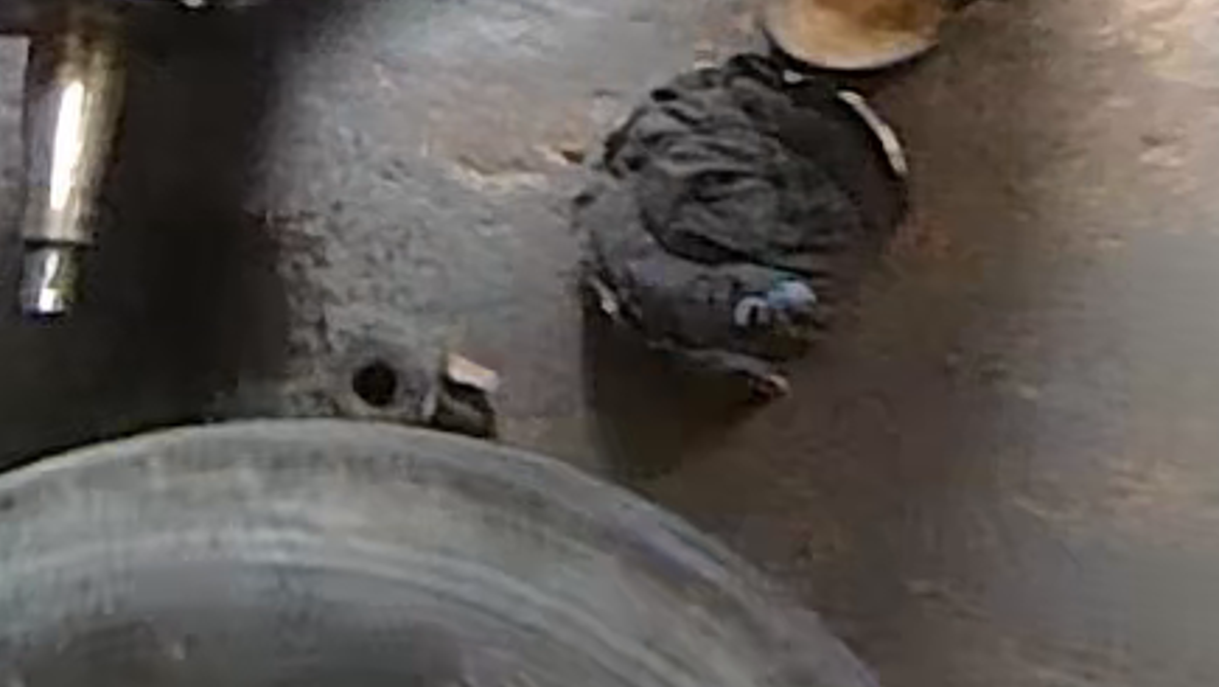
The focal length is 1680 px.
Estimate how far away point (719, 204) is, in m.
0.87
